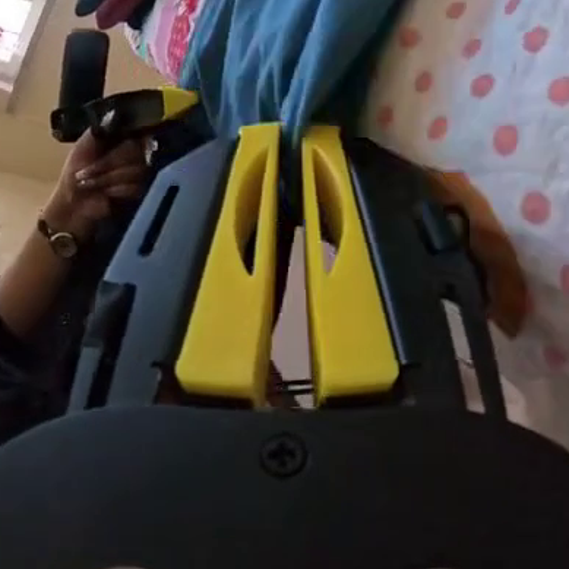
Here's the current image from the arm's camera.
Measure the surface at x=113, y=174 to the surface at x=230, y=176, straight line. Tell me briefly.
Roughly 0.284 meters.
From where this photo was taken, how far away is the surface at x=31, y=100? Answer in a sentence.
The camera is 1.238 meters from the surface at x=31, y=100.
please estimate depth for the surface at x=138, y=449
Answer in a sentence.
That's 0.055 meters.
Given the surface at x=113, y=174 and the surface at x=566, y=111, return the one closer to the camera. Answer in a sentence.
The surface at x=566, y=111 is in front.
